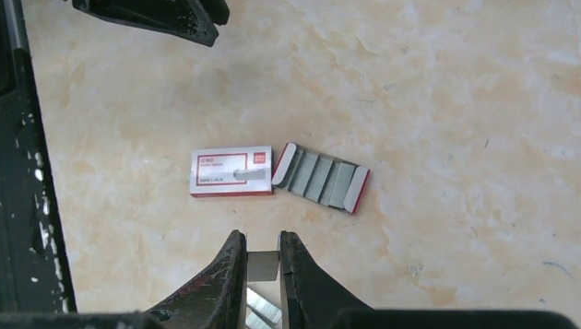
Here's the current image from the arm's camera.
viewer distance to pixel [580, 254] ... 290 mm
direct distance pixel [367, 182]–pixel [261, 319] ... 136 mm
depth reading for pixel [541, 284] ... 286 mm
